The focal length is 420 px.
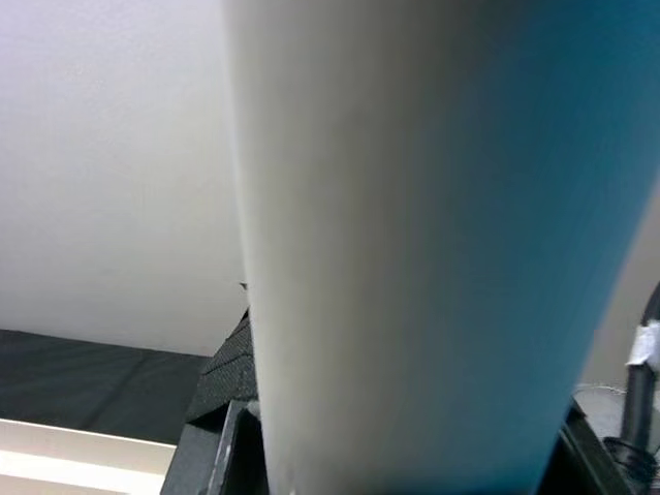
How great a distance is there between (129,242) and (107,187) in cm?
8.1

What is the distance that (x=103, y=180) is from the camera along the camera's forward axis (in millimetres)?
584

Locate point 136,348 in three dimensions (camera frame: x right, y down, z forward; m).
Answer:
(-0.294, 0.154, 0.646)

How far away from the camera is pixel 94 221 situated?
59.8 cm

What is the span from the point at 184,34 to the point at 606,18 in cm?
59.8

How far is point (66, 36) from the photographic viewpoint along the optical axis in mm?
539

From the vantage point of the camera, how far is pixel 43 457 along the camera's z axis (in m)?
0.41

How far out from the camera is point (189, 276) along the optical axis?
0.62 metres

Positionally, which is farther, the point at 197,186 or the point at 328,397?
the point at 197,186

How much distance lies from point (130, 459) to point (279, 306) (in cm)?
44.4

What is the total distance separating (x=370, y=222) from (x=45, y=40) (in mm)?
667

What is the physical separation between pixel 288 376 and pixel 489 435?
0.095ft

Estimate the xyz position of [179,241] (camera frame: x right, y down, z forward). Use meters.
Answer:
(-0.216, -0.009, 0.606)

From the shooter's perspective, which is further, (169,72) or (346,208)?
(169,72)

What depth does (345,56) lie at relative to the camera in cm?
4.4

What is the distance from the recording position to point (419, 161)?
1.77 inches

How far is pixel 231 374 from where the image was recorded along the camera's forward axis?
7.3 centimetres

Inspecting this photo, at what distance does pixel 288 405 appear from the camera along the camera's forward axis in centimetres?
6.3

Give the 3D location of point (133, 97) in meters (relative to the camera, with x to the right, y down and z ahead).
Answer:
(-0.259, -0.198, 0.558)

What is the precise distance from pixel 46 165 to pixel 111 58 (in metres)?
0.17

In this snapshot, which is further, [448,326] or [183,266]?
[183,266]
